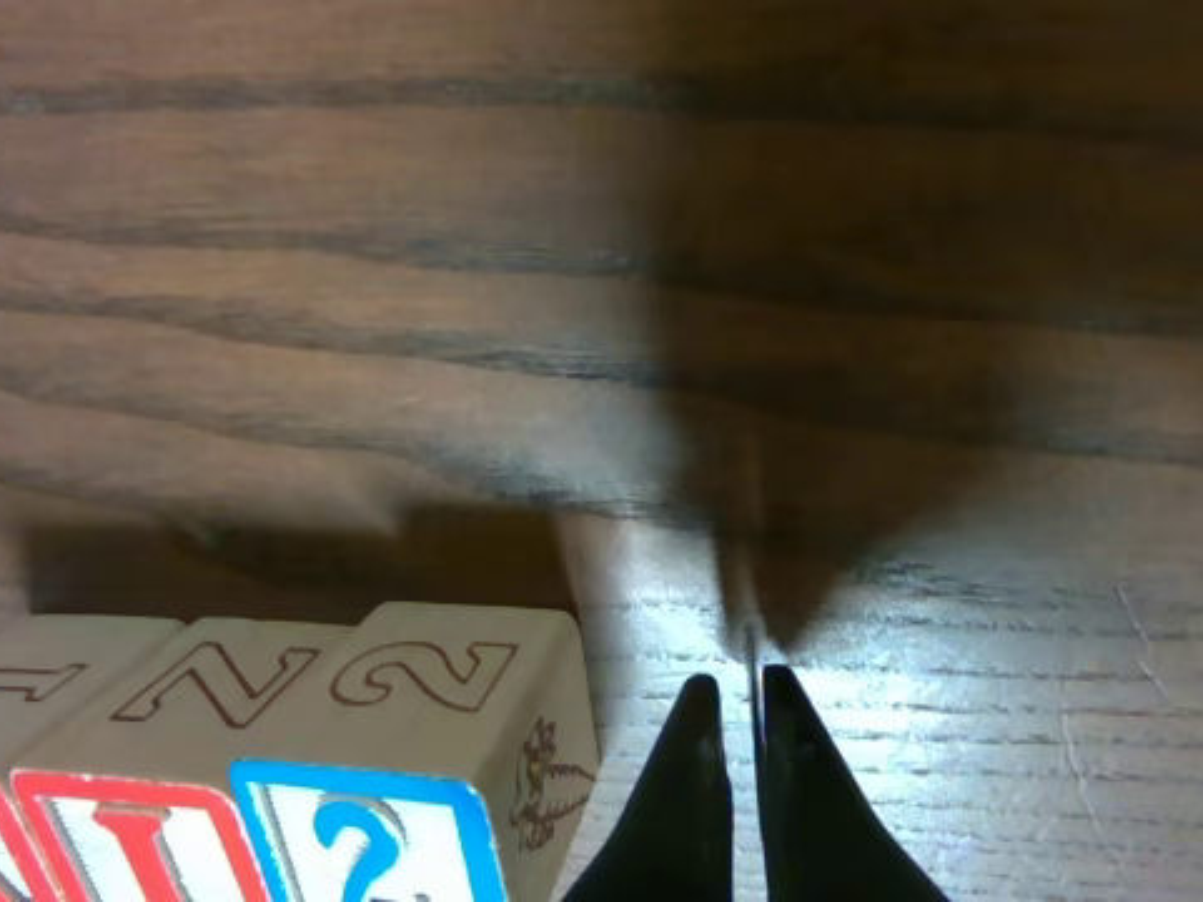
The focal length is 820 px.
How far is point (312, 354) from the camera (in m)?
0.099
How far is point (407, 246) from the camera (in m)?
0.091
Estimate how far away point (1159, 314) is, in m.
0.081
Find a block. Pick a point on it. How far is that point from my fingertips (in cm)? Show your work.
Where the fingertips would meet: pixel (717, 746), depth ≈ 9.5 cm
Block: pixel (412, 790), depth ≈ 8.1 cm
Ahead = object depth - fingertip depth = 8.1 - 9.5 = -1.4 cm
Right of the fingertips ≈ -3.0 cm
Down from the fingertips ≈ -0.1 cm
Distance = √(ahead² + right² + down²) = √((-1.4)² + (-3.0)² + (-0.1)²) = 3.3 cm
